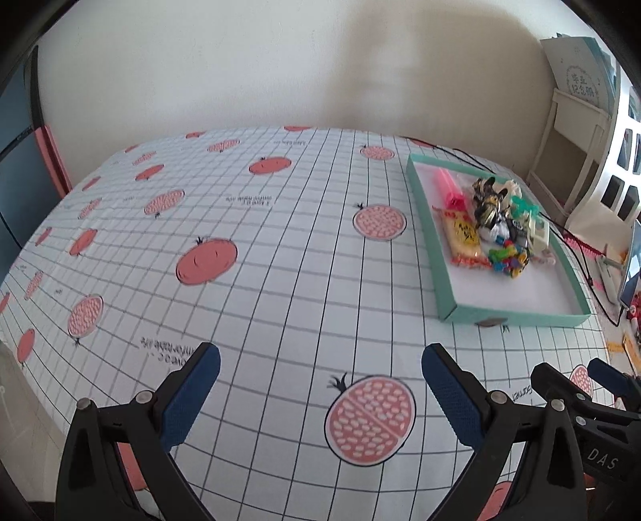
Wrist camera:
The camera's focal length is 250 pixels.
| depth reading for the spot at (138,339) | 18 centimetres |
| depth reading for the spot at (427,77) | 40 centimetres |
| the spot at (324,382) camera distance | 17 centimetres |
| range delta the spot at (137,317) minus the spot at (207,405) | 5 centimetres |
